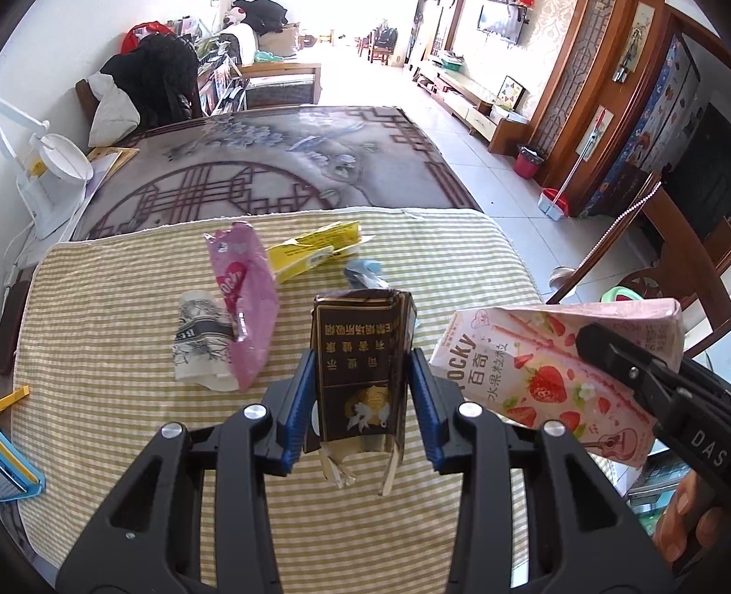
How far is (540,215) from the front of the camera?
1.80m

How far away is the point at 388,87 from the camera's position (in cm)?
285.1

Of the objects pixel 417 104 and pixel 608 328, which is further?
pixel 417 104

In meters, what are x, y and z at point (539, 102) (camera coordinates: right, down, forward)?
(1.547, -1.694, 1.768)

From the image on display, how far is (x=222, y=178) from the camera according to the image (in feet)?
1.29

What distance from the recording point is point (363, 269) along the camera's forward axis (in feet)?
0.96

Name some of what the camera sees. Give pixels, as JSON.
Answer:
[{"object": "mat", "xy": [131, 440]}]

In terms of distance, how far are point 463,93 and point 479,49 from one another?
0.84 meters

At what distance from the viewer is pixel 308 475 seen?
20.8 centimetres

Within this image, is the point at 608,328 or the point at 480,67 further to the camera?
the point at 480,67

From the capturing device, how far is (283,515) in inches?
7.27

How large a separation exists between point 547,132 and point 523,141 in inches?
11.65

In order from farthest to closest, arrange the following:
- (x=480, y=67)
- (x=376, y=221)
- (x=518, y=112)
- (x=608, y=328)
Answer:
(x=480, y=67), (x=518, y=112), (x=376, y=221), (x=608, y=328)

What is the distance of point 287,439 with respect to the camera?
0.240ft

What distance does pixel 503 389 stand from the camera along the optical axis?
0.15 m

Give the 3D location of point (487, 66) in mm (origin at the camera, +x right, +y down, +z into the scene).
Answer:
(1384, -2560, 2241)

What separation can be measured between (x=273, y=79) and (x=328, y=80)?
5.309 feet

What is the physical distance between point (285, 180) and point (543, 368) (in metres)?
0.41
